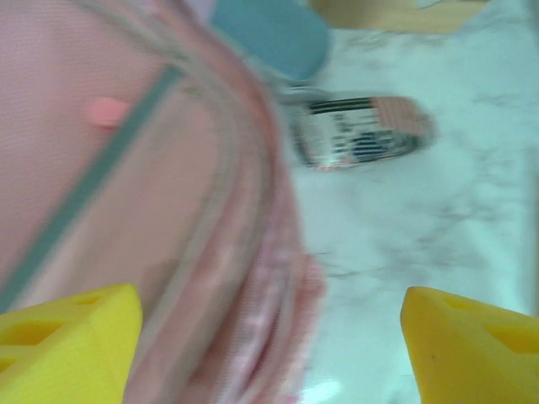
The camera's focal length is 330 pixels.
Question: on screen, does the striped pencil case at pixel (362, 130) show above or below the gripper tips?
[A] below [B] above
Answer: B

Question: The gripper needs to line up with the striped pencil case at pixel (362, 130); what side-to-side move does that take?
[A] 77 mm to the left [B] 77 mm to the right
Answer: B

